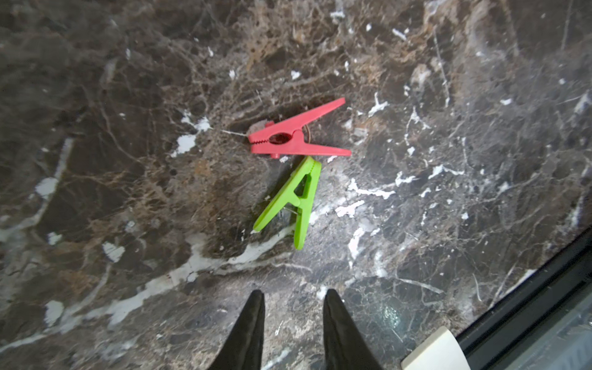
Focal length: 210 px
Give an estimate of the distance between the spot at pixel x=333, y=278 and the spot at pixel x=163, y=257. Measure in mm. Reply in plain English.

approx 101 mm

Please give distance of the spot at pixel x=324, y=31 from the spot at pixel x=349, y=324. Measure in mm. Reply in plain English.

Roughly 133 mm in a straight line.

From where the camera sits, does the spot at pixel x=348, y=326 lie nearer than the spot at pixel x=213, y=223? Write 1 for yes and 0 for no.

1

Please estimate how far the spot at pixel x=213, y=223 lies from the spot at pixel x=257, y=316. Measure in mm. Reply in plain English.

Approximately 54 mm.

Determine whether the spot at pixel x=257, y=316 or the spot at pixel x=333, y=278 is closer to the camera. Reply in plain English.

The spot at pixel x=257, y=316 is closest.

